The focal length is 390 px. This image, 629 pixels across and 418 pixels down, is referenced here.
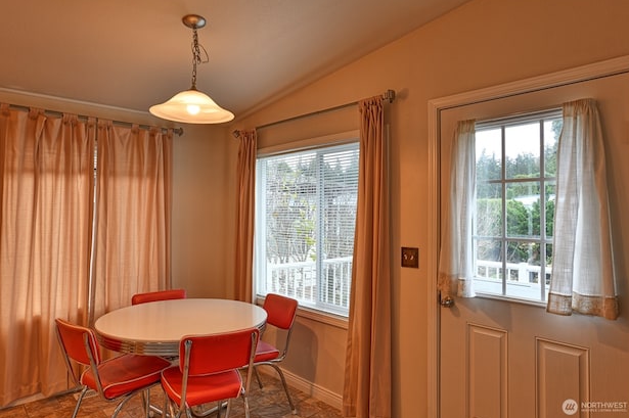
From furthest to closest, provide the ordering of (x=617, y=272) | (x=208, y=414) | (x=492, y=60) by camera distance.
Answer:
(x=208, y=414) > (x=492, y=60) > (x=617, y=272)

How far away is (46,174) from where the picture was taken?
300cm

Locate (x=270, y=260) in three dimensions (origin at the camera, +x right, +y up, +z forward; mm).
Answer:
(-423, -490, 3713)

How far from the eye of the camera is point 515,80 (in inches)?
81.3

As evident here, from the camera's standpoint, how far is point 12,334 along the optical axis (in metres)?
2.86

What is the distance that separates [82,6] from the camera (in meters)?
2.08

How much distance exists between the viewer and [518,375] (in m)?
2.05

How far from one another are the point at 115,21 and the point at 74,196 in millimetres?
1561

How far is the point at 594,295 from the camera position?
5.79 ft

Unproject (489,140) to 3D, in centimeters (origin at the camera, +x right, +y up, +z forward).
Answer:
(98, 38, 218)

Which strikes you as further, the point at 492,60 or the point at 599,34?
the point at 492,60

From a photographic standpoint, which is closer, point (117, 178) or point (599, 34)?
point (599, 34)

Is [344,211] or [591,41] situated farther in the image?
[344,211]

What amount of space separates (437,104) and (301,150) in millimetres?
1266

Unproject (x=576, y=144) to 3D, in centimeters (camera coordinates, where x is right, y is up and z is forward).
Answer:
(123, 30, 183)

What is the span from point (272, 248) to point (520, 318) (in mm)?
2215

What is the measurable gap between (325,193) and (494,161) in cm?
138

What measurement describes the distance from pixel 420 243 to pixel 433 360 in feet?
2.31

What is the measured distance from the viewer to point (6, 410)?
2.87 m

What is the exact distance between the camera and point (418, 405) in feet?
7.99

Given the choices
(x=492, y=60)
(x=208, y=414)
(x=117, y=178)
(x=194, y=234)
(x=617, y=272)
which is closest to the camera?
(x=617, y=272)

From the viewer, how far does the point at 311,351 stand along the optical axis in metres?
3.18

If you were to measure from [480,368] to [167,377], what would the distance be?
1.80 meters
